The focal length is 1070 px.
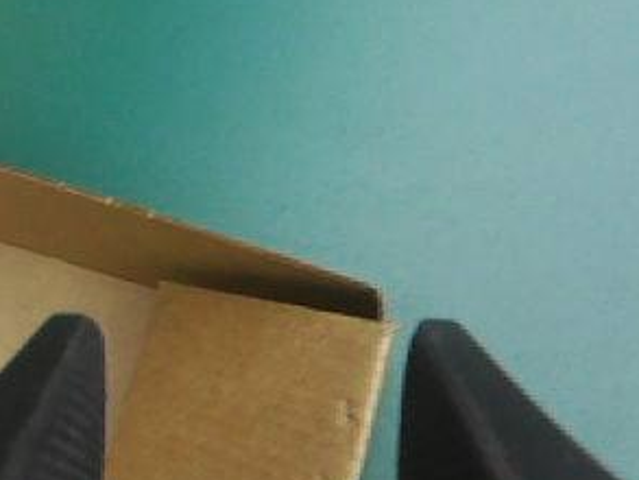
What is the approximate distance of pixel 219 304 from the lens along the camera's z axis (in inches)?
13.94

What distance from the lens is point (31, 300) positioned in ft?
1.29

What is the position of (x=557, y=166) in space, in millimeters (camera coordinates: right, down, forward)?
(89, -28, 412)

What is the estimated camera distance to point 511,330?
1.308 ft

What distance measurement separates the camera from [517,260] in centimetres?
40.4

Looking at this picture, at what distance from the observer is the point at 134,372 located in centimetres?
38.3

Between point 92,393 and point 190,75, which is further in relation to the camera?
point 190,75

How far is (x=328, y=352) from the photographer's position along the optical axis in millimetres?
301

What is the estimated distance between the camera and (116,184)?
0.41 metres

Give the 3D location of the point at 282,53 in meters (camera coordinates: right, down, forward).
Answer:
(-0.014, -0.074, 0.423)

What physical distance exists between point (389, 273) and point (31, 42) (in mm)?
170

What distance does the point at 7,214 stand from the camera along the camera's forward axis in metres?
0.34

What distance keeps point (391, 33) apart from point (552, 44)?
0.06m

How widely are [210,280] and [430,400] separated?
0.25 metres

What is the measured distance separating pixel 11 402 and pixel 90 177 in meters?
0.32

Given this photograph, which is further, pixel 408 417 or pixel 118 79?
pixel 118 79

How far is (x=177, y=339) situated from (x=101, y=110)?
0.10 metres

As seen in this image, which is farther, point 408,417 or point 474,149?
point 474,149

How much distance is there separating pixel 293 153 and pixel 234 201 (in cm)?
2.9

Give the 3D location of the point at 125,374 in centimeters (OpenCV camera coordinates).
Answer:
(-6.9, 4.7, 38.7)

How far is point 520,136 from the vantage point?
0.41 metres
